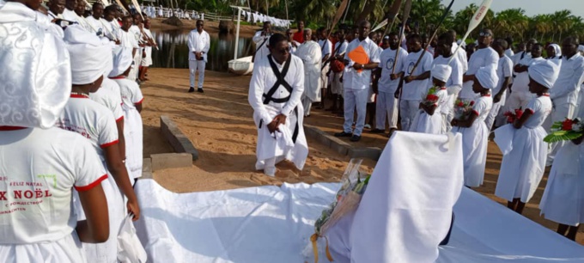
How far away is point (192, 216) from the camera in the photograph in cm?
421

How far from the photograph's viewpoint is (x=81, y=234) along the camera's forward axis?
6.34ft

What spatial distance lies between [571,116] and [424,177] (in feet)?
20.9

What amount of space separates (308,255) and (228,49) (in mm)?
28081

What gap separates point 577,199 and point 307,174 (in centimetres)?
324

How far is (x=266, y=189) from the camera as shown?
16.4ft

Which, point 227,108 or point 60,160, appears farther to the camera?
point 227,108

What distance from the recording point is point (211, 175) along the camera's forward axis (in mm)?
5723

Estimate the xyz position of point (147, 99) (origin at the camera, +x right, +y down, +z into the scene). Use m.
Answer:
(-3.61, -0.80, 10.62)

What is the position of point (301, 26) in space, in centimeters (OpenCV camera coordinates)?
(27, -292, 1182)

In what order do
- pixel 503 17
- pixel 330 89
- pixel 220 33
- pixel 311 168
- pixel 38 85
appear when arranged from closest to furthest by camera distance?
pixel 38 85 → pixel 311 168 → pixel 330 89 → pixel 220 33 → pixel 503 17

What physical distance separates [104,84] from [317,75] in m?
6.91

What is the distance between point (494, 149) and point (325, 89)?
4.81 m

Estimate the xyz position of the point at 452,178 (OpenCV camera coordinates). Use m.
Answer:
(1.13, 0.33, 2.99)

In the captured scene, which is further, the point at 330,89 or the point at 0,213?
the point at 330,89

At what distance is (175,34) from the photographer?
125 feet

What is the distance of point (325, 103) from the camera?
12.9m

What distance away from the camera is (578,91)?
7.84 meters

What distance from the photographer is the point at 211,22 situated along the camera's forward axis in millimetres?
51375

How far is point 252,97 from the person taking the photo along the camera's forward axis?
5.84m

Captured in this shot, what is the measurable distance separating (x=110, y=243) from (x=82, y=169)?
2.62ft

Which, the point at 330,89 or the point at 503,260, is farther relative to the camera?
the point at 330,89

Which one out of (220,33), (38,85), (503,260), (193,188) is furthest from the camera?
(220,33)
